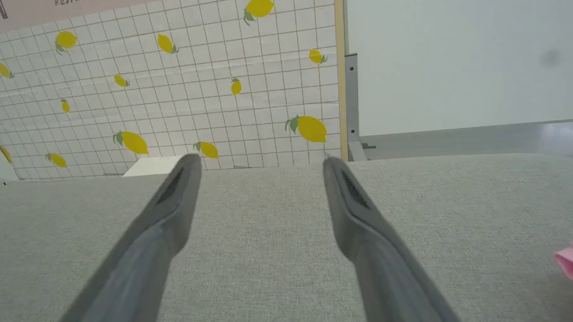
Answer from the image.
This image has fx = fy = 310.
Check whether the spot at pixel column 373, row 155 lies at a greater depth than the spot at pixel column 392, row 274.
yes
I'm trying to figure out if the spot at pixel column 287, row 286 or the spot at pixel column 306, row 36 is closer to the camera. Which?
spot at pixel column 287, row 286
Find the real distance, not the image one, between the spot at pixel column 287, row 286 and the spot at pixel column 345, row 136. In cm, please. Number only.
69.7
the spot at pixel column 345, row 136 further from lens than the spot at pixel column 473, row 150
no
